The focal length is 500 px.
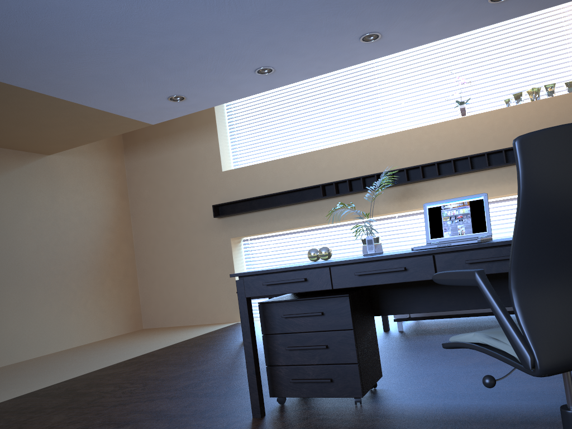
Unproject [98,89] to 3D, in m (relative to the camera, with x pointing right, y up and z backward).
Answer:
(-2.03, 1.50, -5.38)

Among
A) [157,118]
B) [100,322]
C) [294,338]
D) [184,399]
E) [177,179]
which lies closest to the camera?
[294,338]

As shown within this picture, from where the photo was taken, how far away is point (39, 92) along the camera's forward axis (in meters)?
5.26

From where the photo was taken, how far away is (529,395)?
110 inches

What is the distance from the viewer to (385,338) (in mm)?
5084

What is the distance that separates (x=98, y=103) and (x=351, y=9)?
10.4 ft

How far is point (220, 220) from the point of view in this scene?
27.5ft

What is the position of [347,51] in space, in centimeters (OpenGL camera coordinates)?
(65, 186, -523)

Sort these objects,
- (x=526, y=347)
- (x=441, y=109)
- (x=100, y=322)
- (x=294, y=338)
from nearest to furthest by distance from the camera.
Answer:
(x=526, y=347)
(x=294, y=338)
(x=441, y=109)
(x=100, y=322)

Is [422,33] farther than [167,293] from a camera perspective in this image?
No

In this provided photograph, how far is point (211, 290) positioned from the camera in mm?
8464

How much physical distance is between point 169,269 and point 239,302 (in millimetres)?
6057

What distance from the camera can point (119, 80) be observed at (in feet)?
17.1

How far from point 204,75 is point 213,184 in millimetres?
3217

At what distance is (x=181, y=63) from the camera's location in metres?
4.99

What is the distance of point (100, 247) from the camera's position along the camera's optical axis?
8.46 m

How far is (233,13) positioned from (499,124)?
4078 mm

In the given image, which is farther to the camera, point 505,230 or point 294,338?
point 505,230

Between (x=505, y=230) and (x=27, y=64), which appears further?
(x=505, y=230)

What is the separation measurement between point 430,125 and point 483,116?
0.69 meters

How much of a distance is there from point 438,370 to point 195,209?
5.86 m

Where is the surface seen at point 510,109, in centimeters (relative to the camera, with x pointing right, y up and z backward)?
(294, 154, -648)

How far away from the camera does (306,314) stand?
3072 millimetres
